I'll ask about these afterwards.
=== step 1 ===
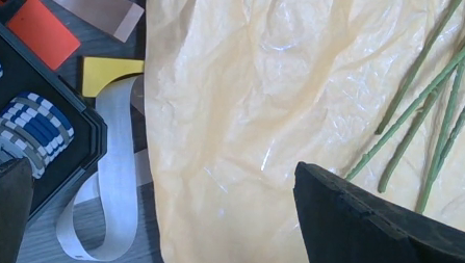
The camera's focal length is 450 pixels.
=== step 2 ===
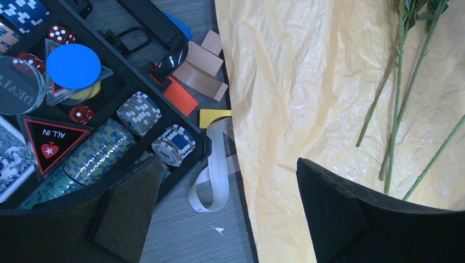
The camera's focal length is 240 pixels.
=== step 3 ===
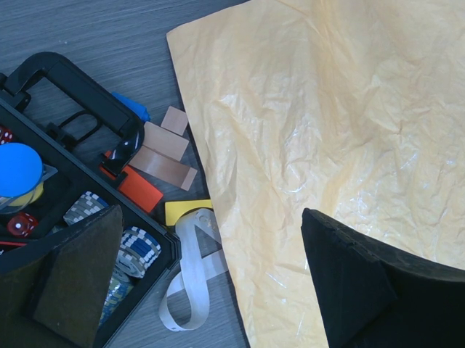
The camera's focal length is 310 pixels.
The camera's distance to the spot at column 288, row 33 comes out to 35 cm.
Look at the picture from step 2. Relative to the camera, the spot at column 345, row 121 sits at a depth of 36 cm.
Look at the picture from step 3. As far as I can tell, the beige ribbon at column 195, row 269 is 33 cm from the camera.
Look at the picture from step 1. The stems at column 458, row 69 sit 39 cm from the camera.
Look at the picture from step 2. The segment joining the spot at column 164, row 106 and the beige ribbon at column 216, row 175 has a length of 11 cm.
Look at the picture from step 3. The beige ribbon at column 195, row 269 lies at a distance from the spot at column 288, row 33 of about 28 cm.
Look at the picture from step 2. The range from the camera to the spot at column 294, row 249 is 34 cm.
